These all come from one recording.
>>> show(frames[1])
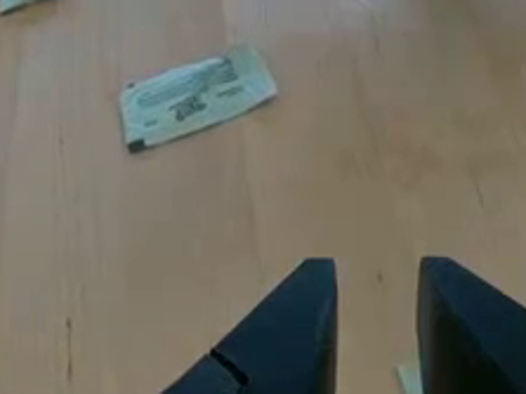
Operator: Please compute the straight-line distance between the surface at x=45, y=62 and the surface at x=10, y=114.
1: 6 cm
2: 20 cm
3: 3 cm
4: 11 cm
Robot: 3
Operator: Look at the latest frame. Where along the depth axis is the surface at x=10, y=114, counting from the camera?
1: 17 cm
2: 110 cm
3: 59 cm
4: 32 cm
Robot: 4
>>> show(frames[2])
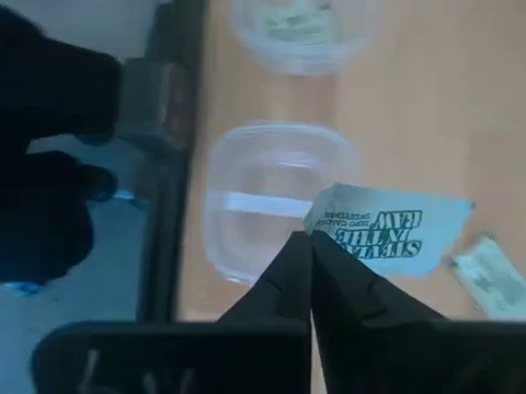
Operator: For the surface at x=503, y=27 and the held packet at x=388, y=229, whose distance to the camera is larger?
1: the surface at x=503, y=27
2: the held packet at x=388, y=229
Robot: 1
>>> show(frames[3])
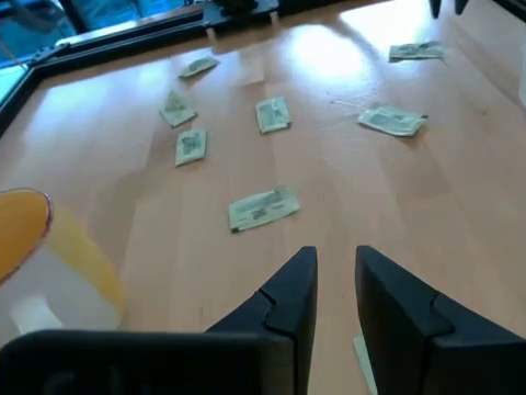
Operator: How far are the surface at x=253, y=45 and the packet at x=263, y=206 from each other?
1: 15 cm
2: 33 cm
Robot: 2
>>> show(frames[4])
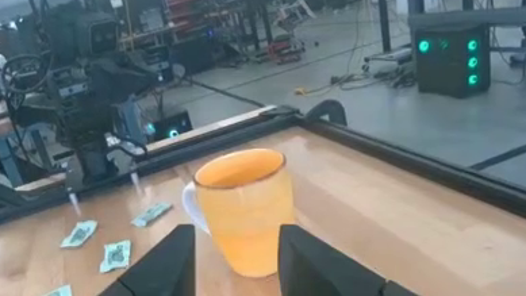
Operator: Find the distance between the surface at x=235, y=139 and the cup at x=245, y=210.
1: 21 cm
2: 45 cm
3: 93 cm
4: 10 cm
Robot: 2
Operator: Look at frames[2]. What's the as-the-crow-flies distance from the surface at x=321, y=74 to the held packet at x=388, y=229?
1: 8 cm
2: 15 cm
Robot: 2
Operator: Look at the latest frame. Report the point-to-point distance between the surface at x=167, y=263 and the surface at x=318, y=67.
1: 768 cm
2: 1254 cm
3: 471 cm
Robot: 3
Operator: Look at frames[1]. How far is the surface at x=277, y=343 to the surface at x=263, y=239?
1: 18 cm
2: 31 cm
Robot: 1
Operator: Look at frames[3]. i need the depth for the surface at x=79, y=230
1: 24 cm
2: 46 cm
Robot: 1
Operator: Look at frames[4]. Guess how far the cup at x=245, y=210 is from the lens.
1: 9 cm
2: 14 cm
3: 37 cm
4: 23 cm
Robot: 3
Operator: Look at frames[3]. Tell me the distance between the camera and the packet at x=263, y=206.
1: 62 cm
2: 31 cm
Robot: 2
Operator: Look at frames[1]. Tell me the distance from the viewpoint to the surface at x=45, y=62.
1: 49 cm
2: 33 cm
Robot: 2
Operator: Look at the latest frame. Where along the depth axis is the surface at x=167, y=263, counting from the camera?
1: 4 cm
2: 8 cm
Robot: 2
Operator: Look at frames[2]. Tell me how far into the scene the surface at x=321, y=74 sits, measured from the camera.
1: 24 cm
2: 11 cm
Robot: 1
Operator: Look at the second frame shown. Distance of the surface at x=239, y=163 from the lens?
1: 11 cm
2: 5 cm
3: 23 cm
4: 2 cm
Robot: 3
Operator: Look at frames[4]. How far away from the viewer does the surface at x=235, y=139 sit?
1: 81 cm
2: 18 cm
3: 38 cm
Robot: 1
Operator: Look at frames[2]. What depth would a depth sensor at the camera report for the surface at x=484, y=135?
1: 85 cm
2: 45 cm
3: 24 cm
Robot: 3
